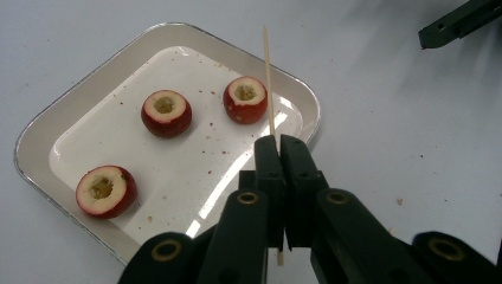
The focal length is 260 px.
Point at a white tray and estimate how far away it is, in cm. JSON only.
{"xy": [88, 133], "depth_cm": 17.4}
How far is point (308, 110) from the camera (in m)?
0.179
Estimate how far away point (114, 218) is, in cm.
14.9
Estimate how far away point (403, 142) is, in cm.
18.0
